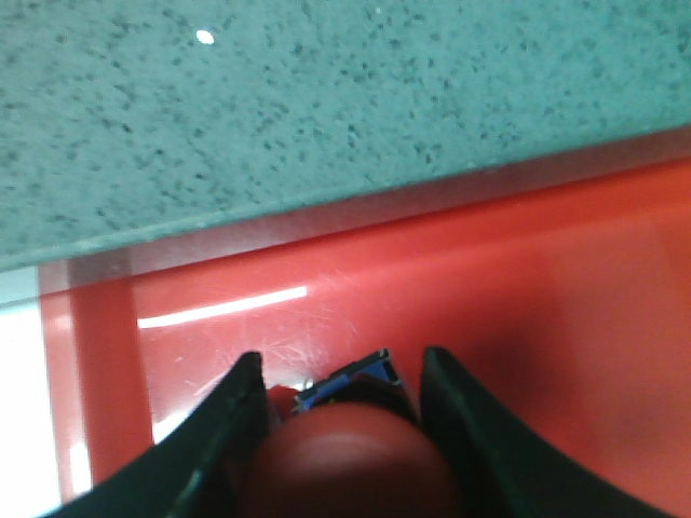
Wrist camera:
How far is the spot at 541,89 from me, looking through this camera?
Options: 5.5 inches | 1.8 inches | 3.2 inches | 9.6 inches
5.5 inches
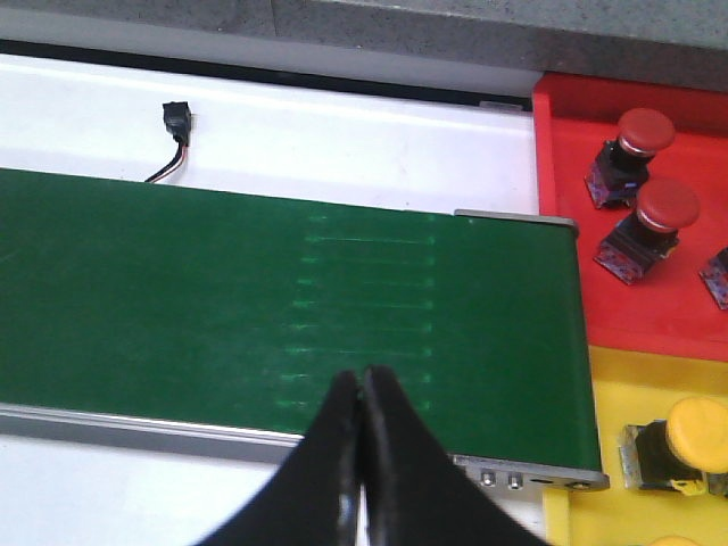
How far is the spot at 634,68 from me, looking through this camera?
Options: 34.4 inches | 17.1 inches
17.1 inches
